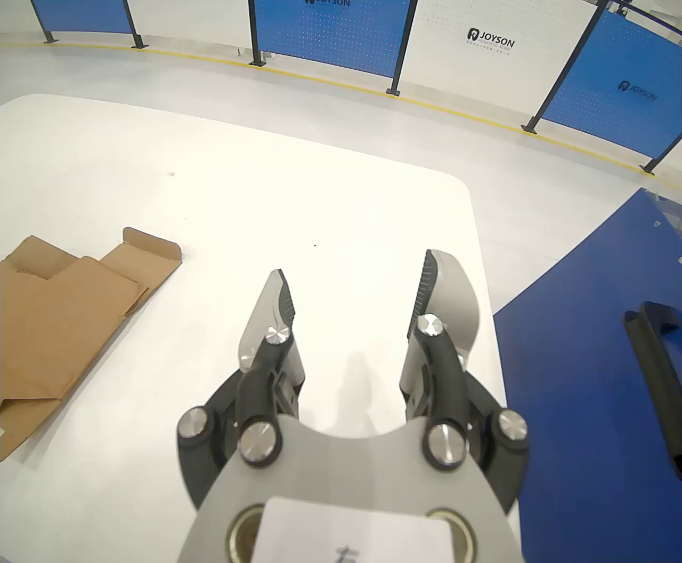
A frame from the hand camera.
<question>How far off is the table seen at (266, 176) from whoever took this picture? Tell me briefly.</question>
<answer>I'd say 40.0 centimeters.</answer>
<question>Please report the distance between the lens and the surface at (106, 292). Tell me briefly.</question>
<answer>Depth: 23.2 centimeters.</answer>
<question>Report the depth value at the surface at (126, 482). Tell me briefly.</question>
<answer>I'd say 16.2 centimeters.</answer>
<question>At what distance from the camera does the surface at (258, 62) appear? Tell me briefly.</question>
<answer>That's 275.1 centimeters.</answer>
<question>Let me know the depth of the surface at (638, 253). Tell me briefly.</question>
<answer>Roughly 24.2 centimeters.</answer>
